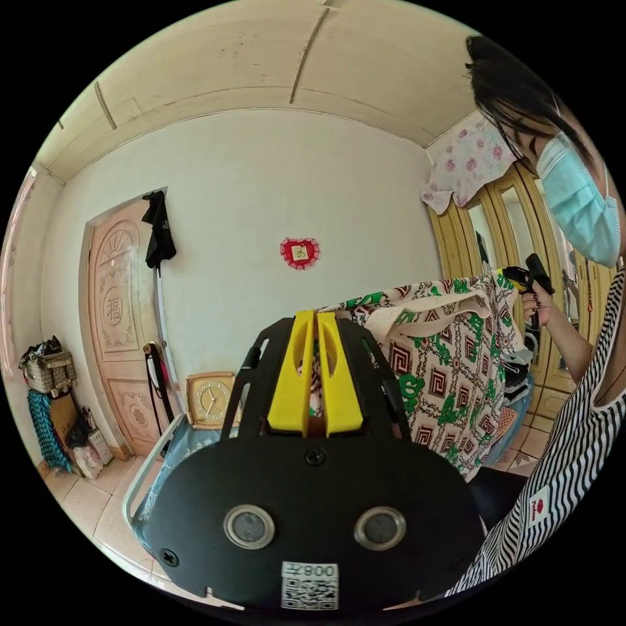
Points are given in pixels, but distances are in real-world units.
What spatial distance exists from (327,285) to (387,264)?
543 millimetres

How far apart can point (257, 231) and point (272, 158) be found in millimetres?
696

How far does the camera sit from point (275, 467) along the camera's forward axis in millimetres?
44

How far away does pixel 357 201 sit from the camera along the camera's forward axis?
4.221 ft

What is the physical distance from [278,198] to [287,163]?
37.3cm

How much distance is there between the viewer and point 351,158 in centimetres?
125.9

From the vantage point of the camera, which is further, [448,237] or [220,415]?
[448,237]

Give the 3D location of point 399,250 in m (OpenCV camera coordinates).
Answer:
(0.699, -0.570, 1.382)

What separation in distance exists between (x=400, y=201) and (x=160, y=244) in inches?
79.41

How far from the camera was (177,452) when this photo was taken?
68.5cm

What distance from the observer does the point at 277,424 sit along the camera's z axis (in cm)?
6.0

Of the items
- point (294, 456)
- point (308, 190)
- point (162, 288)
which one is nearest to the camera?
point (294, 456)

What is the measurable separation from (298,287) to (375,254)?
65.3 centimetres

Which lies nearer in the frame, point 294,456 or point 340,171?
point 294,456

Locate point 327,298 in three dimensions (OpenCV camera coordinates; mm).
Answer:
(77, -143, 1268)

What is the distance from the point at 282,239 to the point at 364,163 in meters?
1.111

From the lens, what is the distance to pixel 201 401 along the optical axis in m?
1.031

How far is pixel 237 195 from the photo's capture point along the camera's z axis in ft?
3.572

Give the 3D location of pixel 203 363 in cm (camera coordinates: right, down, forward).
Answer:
(-77.4, 30.6, 110.0)

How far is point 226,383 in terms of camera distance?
1.112 meters

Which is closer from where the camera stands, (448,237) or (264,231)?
(264,231)

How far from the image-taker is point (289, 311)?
1.217 meters

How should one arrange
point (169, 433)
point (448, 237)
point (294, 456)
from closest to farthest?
point (294, 456)
point (169, 433)
point (448, 237)
